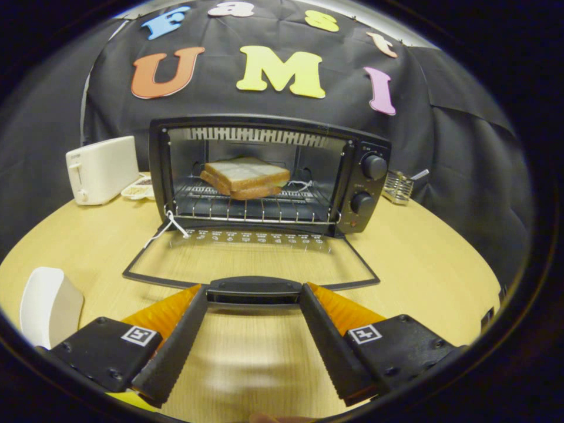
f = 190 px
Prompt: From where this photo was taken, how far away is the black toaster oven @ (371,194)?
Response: about 250mm

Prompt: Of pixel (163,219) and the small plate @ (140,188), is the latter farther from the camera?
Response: yes

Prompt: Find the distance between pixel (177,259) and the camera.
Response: about 205mm

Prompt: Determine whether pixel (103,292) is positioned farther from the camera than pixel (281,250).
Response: no

